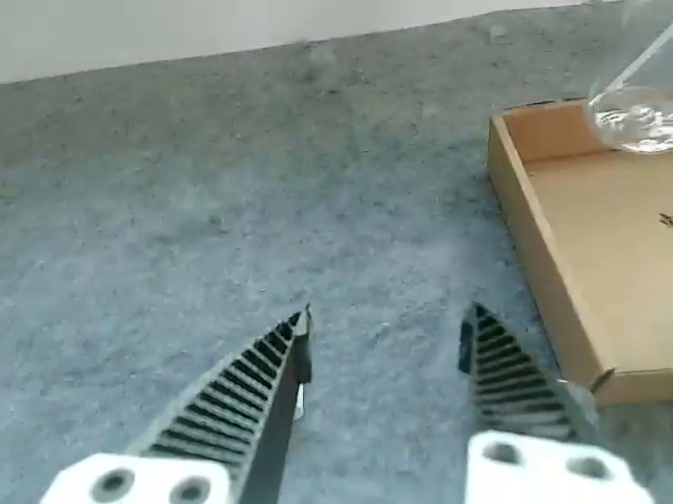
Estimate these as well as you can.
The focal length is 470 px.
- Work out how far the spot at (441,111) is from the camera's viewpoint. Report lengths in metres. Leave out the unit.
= 0.329
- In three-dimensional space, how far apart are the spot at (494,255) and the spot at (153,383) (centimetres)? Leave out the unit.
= 18.5
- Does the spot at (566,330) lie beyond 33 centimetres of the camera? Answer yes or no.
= no
